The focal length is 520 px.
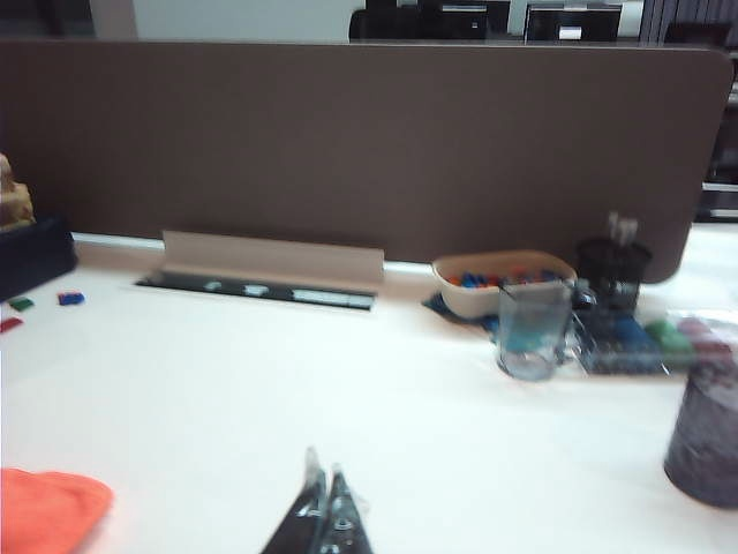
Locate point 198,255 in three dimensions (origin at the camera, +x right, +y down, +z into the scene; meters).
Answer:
(-0.287, -0.032, 0.854)

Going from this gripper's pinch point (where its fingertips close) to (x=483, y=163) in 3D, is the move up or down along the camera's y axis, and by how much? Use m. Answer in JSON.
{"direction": "up", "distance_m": 0.193}

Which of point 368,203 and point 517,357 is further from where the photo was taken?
point 368,203

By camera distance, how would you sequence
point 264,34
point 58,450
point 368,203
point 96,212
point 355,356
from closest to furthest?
point 58,450 < point 355,356 < point 368,203 < point 96,212 < point 264,34

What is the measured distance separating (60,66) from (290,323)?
21.25 inches

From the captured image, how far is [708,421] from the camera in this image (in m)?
0.41

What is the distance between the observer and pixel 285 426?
20.25 inches

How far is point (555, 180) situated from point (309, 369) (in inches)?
16.41

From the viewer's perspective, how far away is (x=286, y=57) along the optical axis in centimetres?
72.2

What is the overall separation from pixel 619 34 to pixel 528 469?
3821mm

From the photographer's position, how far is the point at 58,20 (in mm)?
2888

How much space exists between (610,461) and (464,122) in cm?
45.1

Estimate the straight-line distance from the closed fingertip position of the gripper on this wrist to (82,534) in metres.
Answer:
0.38

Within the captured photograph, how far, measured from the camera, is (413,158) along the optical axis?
74.6 centimetres

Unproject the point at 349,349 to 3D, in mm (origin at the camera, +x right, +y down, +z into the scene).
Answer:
(-31, 90, 640)

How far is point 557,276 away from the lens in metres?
0.72

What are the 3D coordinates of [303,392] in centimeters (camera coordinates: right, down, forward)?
(-7.7, 12.6, 56.3)

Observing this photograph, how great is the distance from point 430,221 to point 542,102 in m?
0.22

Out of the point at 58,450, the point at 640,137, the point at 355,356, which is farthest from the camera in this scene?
the point at 640,137

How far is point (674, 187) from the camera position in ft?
2.27

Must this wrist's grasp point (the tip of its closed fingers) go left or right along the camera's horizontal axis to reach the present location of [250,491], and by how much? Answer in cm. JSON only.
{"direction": "left", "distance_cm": 9.6}

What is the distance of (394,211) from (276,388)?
0.34 m

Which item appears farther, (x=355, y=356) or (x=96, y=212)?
(x=96, y=212)

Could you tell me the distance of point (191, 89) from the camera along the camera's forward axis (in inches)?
30.33

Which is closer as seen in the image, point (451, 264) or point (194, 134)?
point (451, 264)

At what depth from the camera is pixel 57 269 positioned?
0.81 meters

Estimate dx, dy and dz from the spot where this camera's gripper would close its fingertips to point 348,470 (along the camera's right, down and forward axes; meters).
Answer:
(-0.015, 0.134, 0.367)
